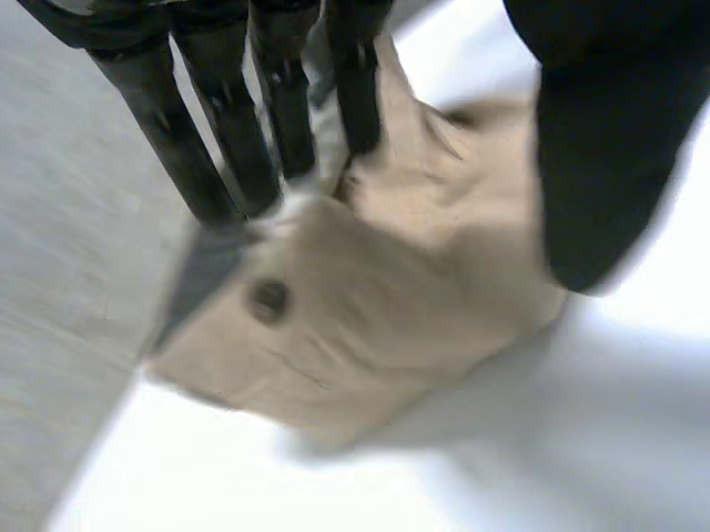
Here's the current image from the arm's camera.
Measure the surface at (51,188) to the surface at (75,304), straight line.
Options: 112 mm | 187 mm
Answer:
187 mm
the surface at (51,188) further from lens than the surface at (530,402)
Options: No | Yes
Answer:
Yes
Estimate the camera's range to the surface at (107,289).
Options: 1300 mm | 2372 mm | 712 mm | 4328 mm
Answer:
712 mm
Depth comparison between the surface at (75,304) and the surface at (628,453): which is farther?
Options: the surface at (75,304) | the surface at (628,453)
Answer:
the surface at (75,304)
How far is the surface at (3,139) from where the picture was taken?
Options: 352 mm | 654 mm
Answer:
654 mm
